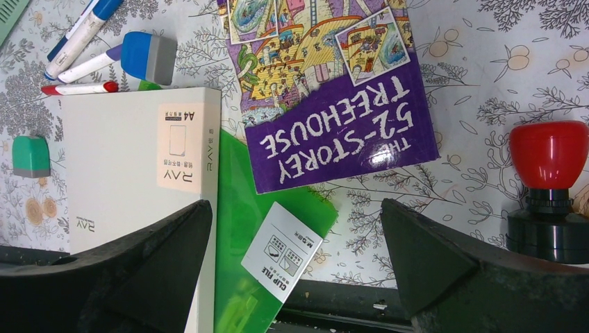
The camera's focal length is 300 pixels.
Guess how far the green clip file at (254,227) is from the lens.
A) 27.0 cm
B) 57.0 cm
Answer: A
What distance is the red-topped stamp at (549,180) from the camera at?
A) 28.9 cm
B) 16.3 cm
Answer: B
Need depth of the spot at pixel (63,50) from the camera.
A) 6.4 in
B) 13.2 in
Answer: B
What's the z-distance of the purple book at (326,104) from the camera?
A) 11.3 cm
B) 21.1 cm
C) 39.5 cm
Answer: B
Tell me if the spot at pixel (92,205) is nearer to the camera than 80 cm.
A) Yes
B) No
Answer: A
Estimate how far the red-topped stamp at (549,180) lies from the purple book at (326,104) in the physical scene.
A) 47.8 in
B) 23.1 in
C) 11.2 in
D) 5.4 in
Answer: D
